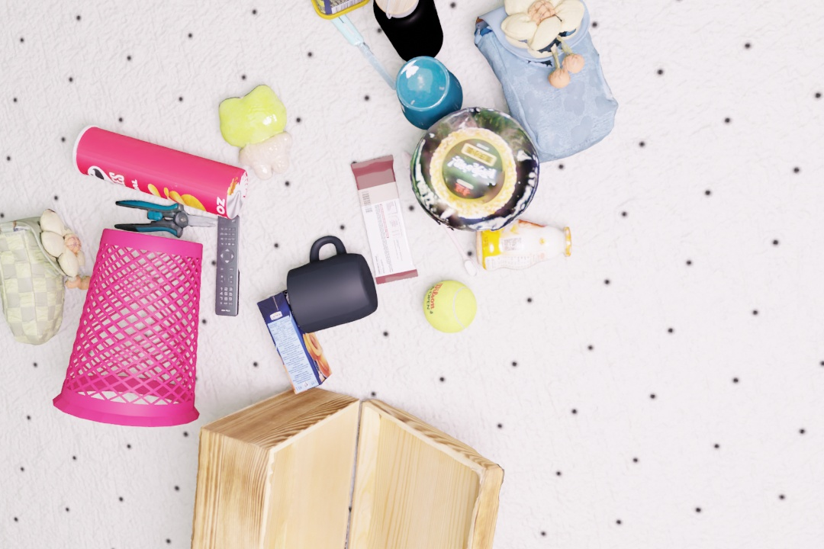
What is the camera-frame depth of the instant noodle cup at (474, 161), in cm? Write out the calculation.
Edges: (409, 168), (539, 168)
Actual span across the line of sight ≈ 15.0 cm
Apparent span = 539 - 409 = 130 px
Focal length ≈ 700 px
Depth = focal length · actual span / apparent span = 700 · 15.0 / 130 = 80.8 cm
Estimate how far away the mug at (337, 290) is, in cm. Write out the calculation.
Edges: (316, 239), (343, 324)
Actual span across the line of sight ≈ 11.3 cm
Apparent span = √((343 - 316)² + (324 - 239)²) = 89 px
Depth = focal length · actual span / apparent span = 700 · 11.3 / 89 = 88.9 cm
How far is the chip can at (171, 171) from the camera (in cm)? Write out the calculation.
Edges: (73, 147), (245, 196)
Actual span across the line of sight ≈ 23.5 cm
Apparent span = √((245 - 73)² + (196 - 147)²) = 179 px
Depth = focal length · actual span / apparent span = 700 · 23.5 / 179 = 91.9 cm
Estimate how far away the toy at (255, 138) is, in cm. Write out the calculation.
Edges: (233, 97), (267, 179)
Actual span across the line of sight ≈ 11.4 cm
Apparent span = √((267 - 233)² + (179 - 97)²) = 89 px
Depth = focal length · actual span / apparent span = 700 · 11.4 / 89 = 89.7 cm
